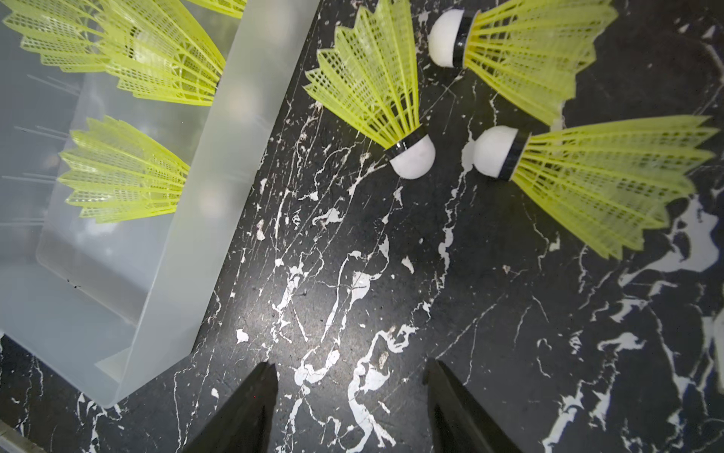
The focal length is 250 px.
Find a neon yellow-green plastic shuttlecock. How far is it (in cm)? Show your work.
Location: (126, 176)
Endpoints: (104, 222), (136, 129)
Span in pixels = √((136 - 104)² + (222 - 129)²) = 98 px
Physical span ≈ 5.8 cm
Depth = focal length × physical span / span in pixels = 250 × 5.8 / 98 = 14.8 cm
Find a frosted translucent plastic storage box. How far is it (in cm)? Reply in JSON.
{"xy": [106, 290], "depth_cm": 21.2}
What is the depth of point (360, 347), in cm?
17.7
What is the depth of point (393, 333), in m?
0.17
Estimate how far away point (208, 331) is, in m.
0.20
